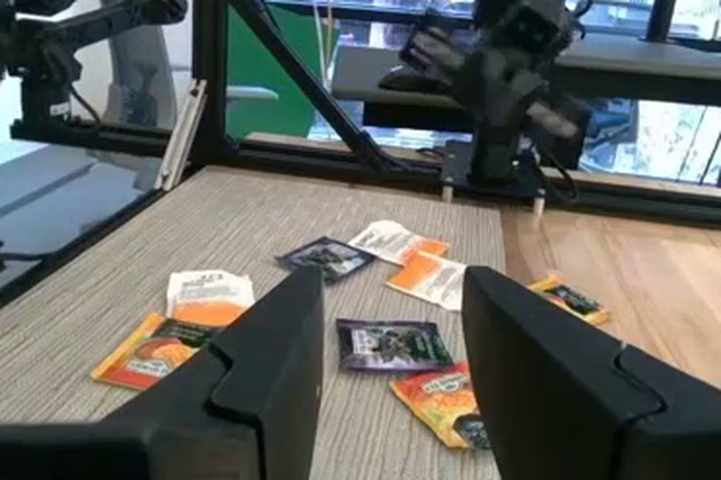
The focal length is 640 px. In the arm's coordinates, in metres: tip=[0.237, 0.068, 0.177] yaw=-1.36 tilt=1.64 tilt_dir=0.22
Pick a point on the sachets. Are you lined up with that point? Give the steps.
Sachets: at (391, 346)
Spot straight below the gripper: below the picture
Offset right in the picture: about 0.032 m
Offset up in the picture: about 0.289 m
Picture right, in the arm's axes = (cos(yaw), sin(yaw)) = (cos(-1.36), sin(-1.36)) = (0.209, -0.978)
Picture up, in the arm's axes = (-sin(yaw), cos(yaw)) = (0.978, 0.209)
Move = offset right * picture right + offset up * picture up = 0.032 * (0.209, -0.978) + 0.289 * (0.978, 0.209) = (0.289, 0.029) m
New position = tip + move = (0.237, 0.068) + (0.289, 0.029) = (0.526, 0.097) m
Distance to move = sqrt(0.289^2 + 0.029^2) = 0.290 m
Lined up (within 0.02 m)? 0.290 >= 0.02, so no
